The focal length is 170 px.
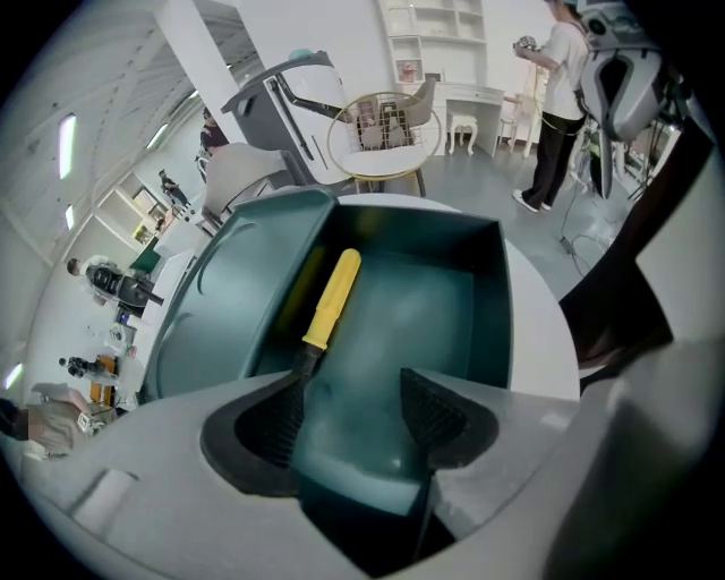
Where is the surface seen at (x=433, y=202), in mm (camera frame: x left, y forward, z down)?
(-100, 202, -113)

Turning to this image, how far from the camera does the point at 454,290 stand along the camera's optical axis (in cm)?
13.6

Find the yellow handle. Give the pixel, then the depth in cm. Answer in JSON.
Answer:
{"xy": [333, 297], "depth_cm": 14.0}

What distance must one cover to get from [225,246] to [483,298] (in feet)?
0.794

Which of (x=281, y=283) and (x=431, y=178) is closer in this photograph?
(x=281, y=283)

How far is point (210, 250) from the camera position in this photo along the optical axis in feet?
0.514

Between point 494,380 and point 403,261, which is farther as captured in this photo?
point 403,261

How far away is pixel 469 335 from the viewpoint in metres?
0.118

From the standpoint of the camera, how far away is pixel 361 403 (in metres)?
0.117

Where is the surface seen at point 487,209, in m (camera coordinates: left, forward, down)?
(-0.972, 1.031, -0.586)

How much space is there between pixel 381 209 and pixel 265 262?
9.9 cm

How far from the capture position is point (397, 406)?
111 millimetres

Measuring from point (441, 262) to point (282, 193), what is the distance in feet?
0.540

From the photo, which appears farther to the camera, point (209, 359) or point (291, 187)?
point (291, 187)

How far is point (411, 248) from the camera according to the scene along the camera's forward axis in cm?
15.1

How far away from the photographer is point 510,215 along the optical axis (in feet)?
3.145

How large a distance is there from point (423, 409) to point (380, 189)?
1.366 meters

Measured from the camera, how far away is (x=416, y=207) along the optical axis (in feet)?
0.381
